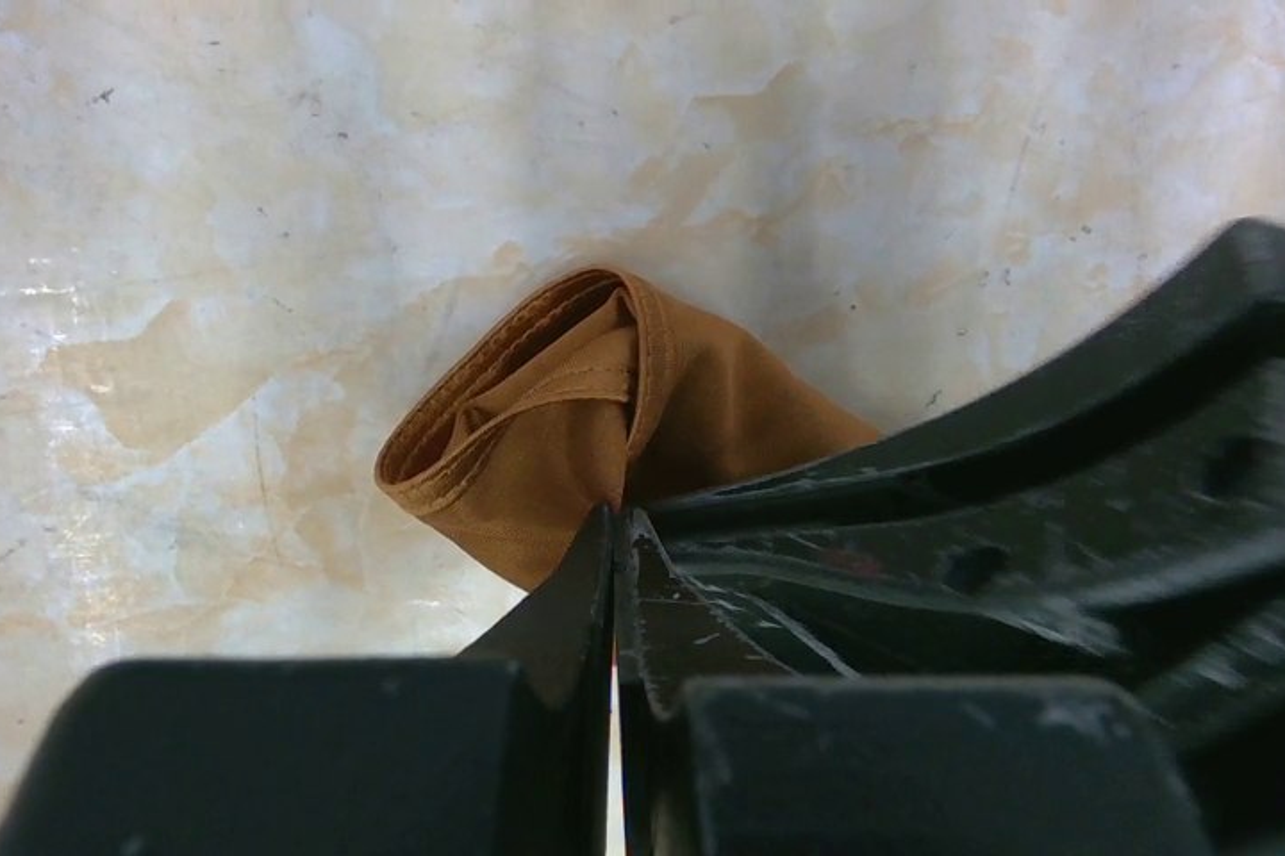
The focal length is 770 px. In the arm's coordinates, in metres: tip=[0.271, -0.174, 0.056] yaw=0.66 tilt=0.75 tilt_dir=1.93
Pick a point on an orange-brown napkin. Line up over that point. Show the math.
Orange-brown napkin: at (618, 402)
Spot straight below the gripper: (571, 478)
Error right in the picture ≈ 0.001 m
Error up in the picture ≈ 0.024 m
Picture right, in the arm's axes = (cos(yaw), sin(yaw)) = (cos(0.66), sin(0.66)) = (0.790, 0.613)
Picture up, in the arm's axes = (-sin(yaw), cos(yaw)) = (-0.613, 0.790)
Move = error right × picture right + error up × picture up = 0.001 × (0.790, 0.613) + 0.024 × (-0.613, 0.790) = (-0.014, 0.020) m
New position = tip + move = (0.271, -0.174) + (-0.014, 0.020) = (0.257, -0.154) m
Distance to move = √((-0.014)² + 0.020²) = 0.024 m
Lined up to begin with (within 0.02 m)? 0.024 ≥ 0.02, so no
